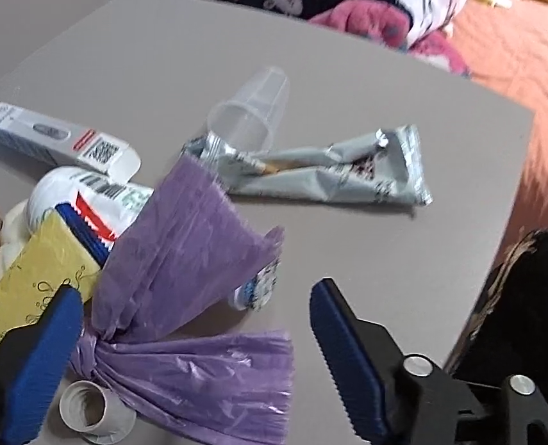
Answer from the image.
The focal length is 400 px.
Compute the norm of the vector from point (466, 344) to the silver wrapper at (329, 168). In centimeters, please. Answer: 17.6 centimeters
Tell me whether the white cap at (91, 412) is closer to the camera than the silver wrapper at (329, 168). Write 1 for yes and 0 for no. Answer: 1
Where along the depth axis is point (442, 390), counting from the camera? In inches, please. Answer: 2.9 inches
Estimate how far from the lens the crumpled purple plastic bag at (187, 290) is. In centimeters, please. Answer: 14.6 centimeters
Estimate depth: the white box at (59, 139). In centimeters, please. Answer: 23.4 centimeters
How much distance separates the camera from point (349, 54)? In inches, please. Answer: 11.9 inches
